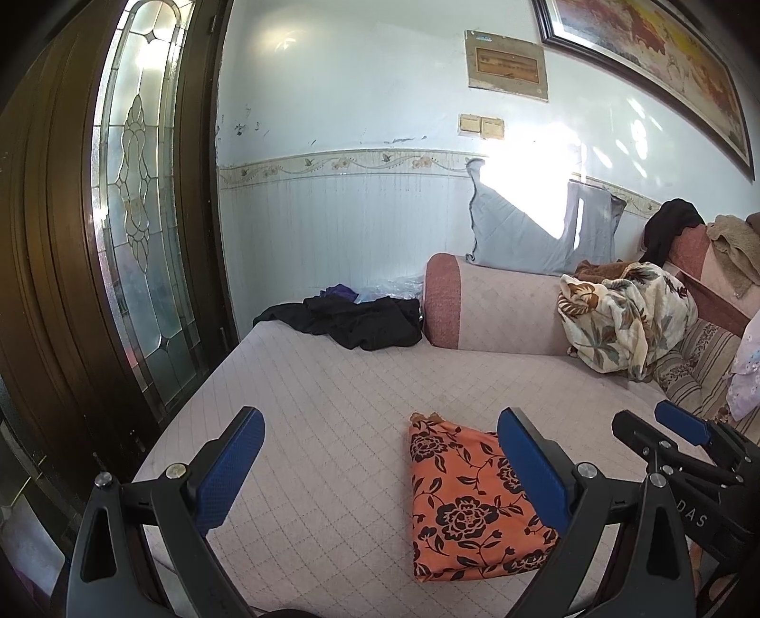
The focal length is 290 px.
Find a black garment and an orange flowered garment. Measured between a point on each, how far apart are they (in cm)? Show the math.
Black garment: pixel (384, 323), depth ≈ 75.1 cm
Orange flowered garment: pixel (476, 526), depth ≈ 27.6 cm
Offset in the image plane ≈ 27.3 cm
Depth offset = 75.1 − 27.6 = 47.5 cm
Straight-line distance = √(offset in the image plane² + depth offset²) = √(27.3² + 47.5²) = 54.8 cm
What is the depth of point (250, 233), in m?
1.058
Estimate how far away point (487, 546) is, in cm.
25.2
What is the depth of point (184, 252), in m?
0.814
